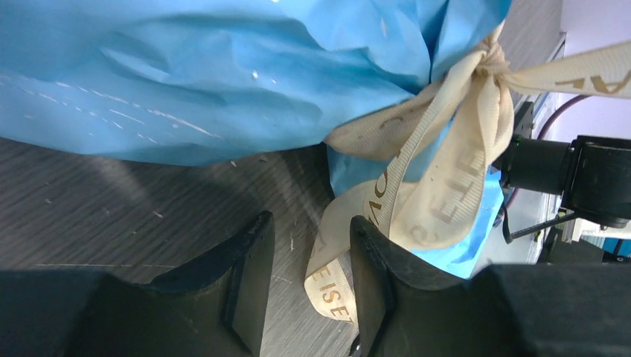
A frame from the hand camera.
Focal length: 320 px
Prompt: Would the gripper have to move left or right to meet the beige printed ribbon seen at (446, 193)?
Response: right

